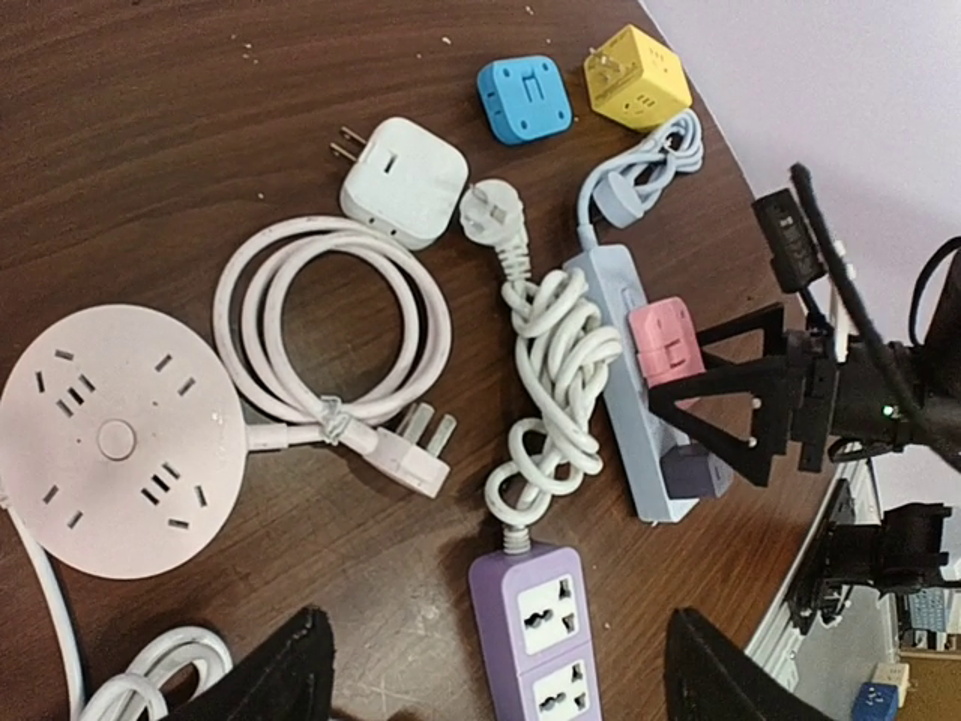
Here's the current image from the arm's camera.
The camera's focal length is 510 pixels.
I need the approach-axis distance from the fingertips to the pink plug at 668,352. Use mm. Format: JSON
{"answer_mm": 200}

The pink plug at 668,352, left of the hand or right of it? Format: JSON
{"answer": "right"}

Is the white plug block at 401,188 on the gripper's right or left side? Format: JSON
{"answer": "left"}

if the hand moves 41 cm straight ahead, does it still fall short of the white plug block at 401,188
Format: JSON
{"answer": false}

